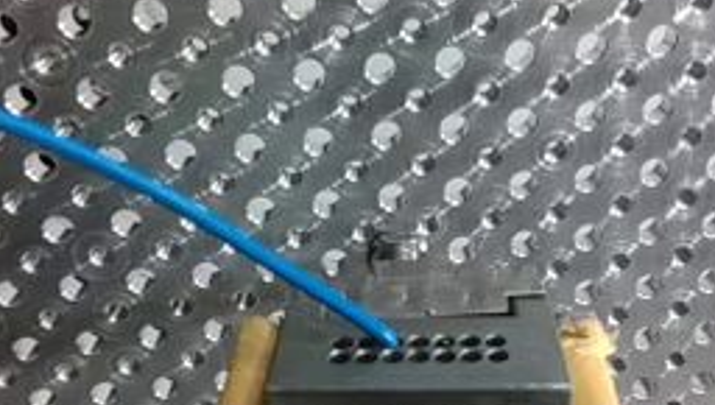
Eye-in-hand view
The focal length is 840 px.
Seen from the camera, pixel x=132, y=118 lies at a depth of 242 millimetres.
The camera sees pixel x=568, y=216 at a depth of 256 millimetres.
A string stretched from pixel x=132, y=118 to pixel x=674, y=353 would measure 190 millimetres.
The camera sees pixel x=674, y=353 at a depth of 278 millimetres.
